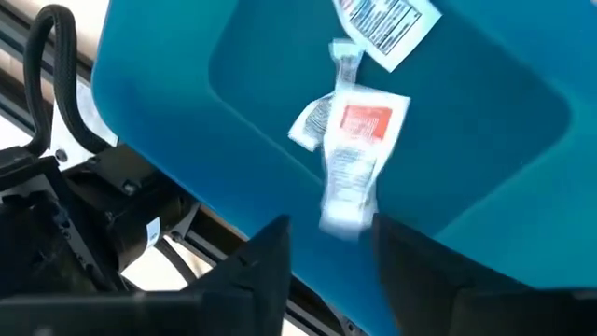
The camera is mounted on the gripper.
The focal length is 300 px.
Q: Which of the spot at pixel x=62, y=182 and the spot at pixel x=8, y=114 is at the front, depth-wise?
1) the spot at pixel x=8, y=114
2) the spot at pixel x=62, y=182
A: 2
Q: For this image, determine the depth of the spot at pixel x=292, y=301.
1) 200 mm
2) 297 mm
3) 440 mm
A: 1
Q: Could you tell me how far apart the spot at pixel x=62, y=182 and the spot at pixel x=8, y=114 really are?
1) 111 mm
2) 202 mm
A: 2
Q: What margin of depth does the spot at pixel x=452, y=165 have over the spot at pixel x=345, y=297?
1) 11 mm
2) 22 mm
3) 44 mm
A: 2
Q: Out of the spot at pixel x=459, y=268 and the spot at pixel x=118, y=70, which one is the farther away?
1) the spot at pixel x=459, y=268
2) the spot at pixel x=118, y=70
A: 2
